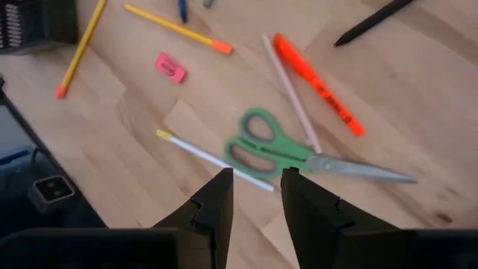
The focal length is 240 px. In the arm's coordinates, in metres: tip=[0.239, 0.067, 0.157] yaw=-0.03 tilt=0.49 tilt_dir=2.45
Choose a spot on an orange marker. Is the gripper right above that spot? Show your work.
Orange marker: at (317, 85)
Spot straight below the gripper: (307, 144)
Error right in the picture: about 0.009 m
Error up in the picture: about 0.061 m
Picture right, in the arm's axes = (cos(yaw), sin(yaw)) = (cos(-0.03), sin(-0.03)) = (1.000, -0.030)
Picture up, in the arm's axes = (-sin(yaw), cos(yaw)) = (0.030, 1.000)
Move = error right * picture right + error up * picture up = 0.009 * (1.000, -0.030) + 0.061 * (0.030, 1.000) = (0.011, 0.061) m
Target = tip + move = (0.239, 0.067) + (0.011, 0.061) = (0.250, 0.128) m
Distance to move = sqrt(0.011^2 + 0.061^2) = 0.062 m
Lined up (within 0.02 m)? 0.062 >= 0.02, so no
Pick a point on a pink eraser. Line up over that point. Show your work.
Pink eraser: at (171, 67)
Spot straight below the gripper: (307, 144)
Error right in the picture: about -0.170 m
Error up in the picture: about 0.094 m
Picture right, in the arm's axes = (cos(yaw), sin(yaw)) = (cos(-0.03), sin(-0.03)) = (1.000, -0.030)
Picture up, in the arm's axes = (-sin(yaw), cos(yaw)) = (0.030, 1.000)
Move = error right * picture right + error up * picture up = -0.170 * (1.000, -0.030) + 0.094 * (0.030, 1.000) = (-0.167, 0.099) m
Target = tip + move = (0.239, 0.067) + (-0.167, 0.099) = (0.072, 0.166) m
Distance to move = sqrt((-0.167)^2 + 0.099^2) = 0.194 m
Lined up before the move (within 0.02 m)? 0.194 >= 0.02, so no
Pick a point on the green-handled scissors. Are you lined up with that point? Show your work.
Green-handled scissors: at (287, 152)
Spot straight below the gripper: (307, 144)
Error right in the picture: about -0.021 m
Error up in the picture: about -0.010 m
Picture right, in the arm's axes = (cos(yaw), sin(yaw)) = (cos(-0.03), sin(-0.03)) = (1.000, -0.030)
Picture up, in the arm's axes = (-sin(yaw), cos(yaw)) = (0.030, 1.000)
Move = error right * picture right + error up * picture up = -0.021 * (1.000, -0.030) + (-0.010) * (0.030, 1.000) = (-0.021, -0.009) m
Target = tip + move = (0.239, 0.067) + (-0.021, -0.009) = (0.218, 0.058) m
Distance to move = sqrt((-0.021)^2 + (-0.009)^2) = 0.023 m
Lined up (within 0.02 m)? 0.023 >= 0.02, so no
